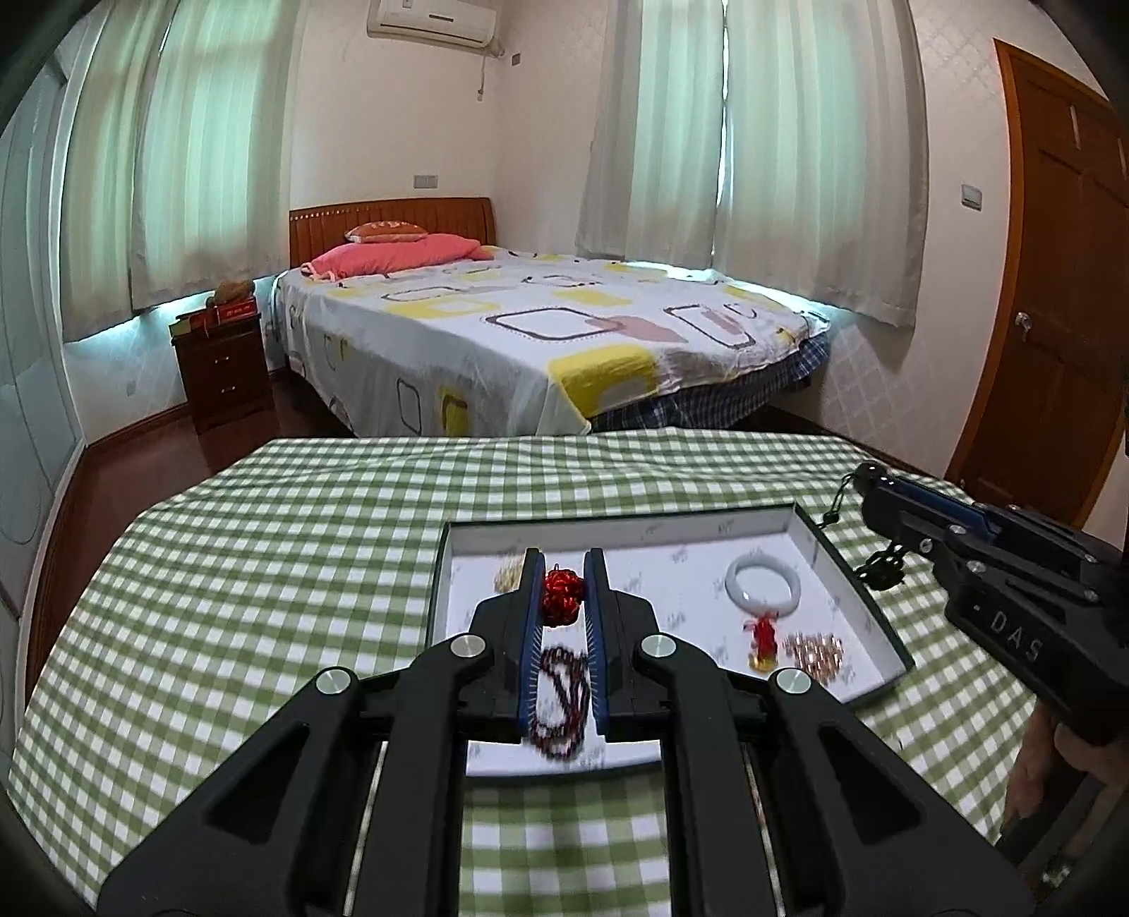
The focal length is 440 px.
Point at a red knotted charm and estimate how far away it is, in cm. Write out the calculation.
Pixel: (562, 597)
Edge pixels: (559, 626), (567, 569)
Size in the image = √((567 - 559)² + (626 - 569)²) = 58 px
Actual size ≈ 1.7 cm
Distance = focal length × actual size / size in the image = 440 × 1.7 / 58 = 12.9 cm
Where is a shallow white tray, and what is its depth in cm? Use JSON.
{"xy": [672, 561], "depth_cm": 36.1}
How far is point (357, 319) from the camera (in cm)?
99.7
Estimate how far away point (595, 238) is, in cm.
203.7
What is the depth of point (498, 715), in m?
0.065
